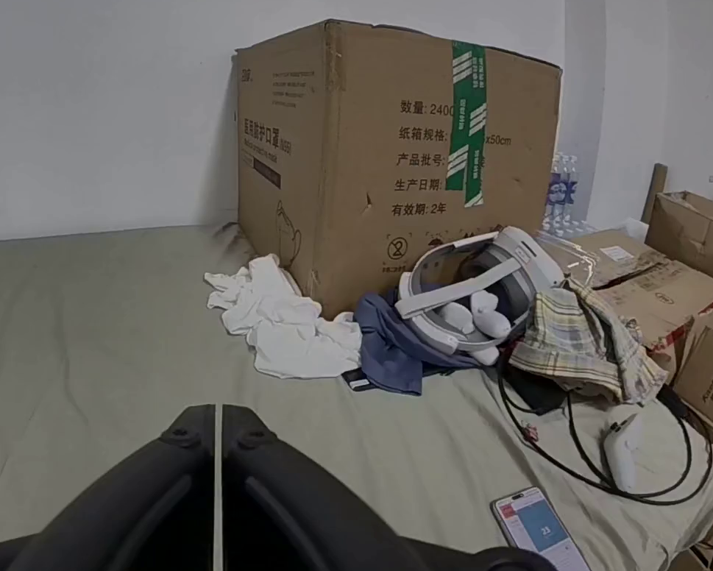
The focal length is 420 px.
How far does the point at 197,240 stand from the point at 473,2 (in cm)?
128.8

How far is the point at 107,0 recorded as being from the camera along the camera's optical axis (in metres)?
0.757

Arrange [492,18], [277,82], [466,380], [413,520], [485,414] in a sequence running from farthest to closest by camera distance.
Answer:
1. [492,18]
2. [277,82]
3. [466,380]
4. [485,414]
5. [413,520]

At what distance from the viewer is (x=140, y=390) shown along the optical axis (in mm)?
501

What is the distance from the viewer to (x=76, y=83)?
81.4 cm

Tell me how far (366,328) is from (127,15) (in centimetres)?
96.4

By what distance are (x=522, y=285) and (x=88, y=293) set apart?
798 millimetres

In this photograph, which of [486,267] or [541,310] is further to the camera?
[486,267]

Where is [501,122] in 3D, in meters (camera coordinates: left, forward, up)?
(-0.281, 0.718, 0.281)

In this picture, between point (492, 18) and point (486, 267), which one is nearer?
point (486, 267)

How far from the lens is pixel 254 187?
3.160 feet

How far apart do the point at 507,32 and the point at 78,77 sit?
5.048ft

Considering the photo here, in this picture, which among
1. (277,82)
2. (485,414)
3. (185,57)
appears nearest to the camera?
(485,414)

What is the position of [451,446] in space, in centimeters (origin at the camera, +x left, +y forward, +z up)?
(-12.9, 51.3, -20.0)

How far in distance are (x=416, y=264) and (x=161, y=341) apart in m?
0.440

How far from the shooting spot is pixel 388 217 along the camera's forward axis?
26.90 inches

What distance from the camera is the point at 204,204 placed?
3.726ft

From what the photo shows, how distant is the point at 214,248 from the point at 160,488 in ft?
3.170

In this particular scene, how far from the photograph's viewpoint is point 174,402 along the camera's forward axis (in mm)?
498

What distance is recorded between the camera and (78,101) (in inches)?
32.95

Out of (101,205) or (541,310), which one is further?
(101,205)

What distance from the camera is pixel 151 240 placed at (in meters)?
0.981

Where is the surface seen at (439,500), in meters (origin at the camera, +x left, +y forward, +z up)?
(-0.106, 0.436, -0.236)
